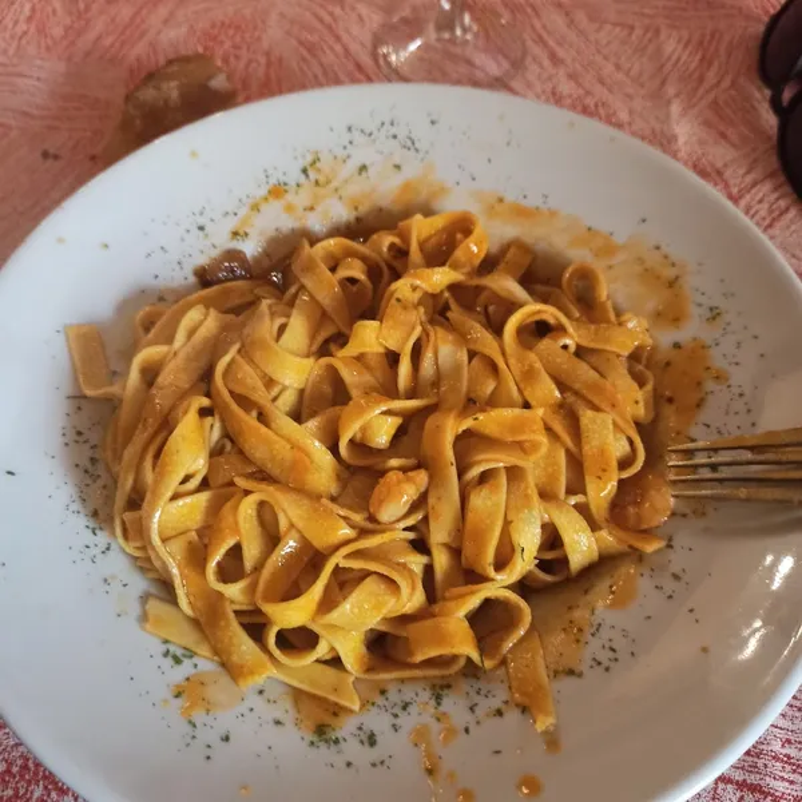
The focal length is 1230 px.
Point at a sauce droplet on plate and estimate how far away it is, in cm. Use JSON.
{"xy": [207, 693], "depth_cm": 37.4}
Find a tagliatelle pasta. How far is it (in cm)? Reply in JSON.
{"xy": [377, 457], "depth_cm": 42.4}
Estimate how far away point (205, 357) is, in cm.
43.1
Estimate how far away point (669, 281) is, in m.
0.421
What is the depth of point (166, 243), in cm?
43.3
